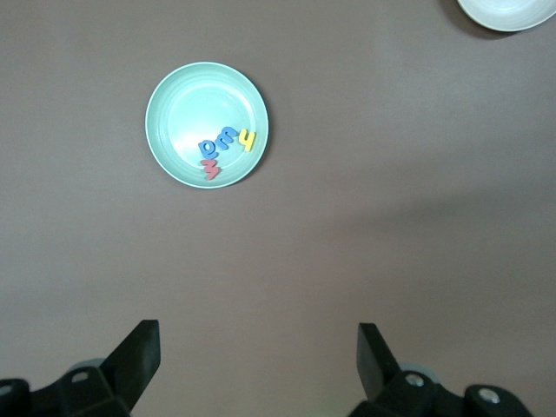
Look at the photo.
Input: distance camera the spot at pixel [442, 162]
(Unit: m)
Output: 0.575 m.
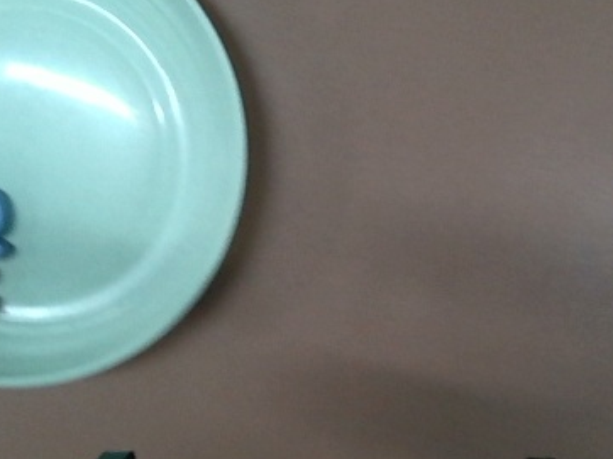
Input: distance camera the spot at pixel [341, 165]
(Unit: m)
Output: 0.296 m.
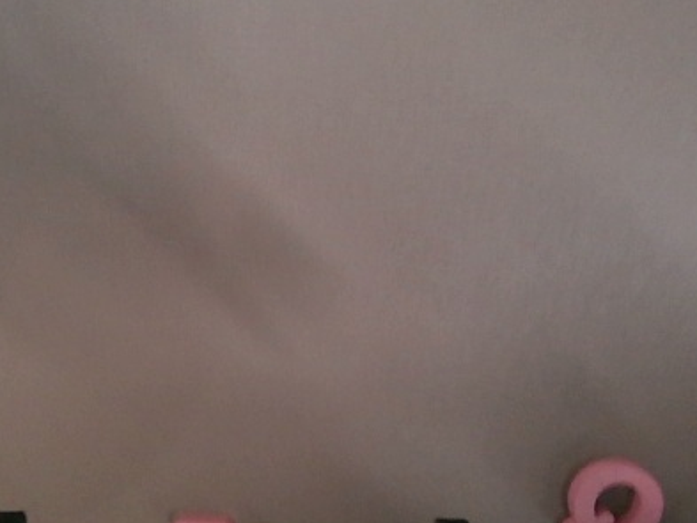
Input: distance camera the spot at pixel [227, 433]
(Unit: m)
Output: 0.266 m.
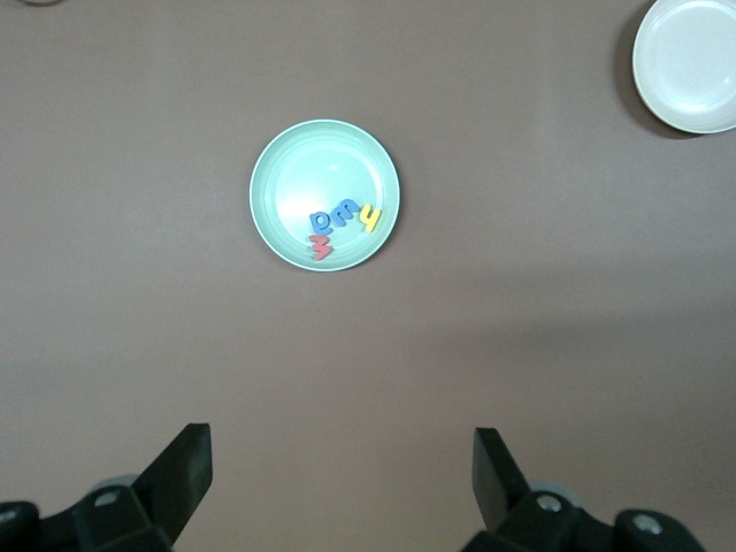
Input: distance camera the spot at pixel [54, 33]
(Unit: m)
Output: 0.596 m.
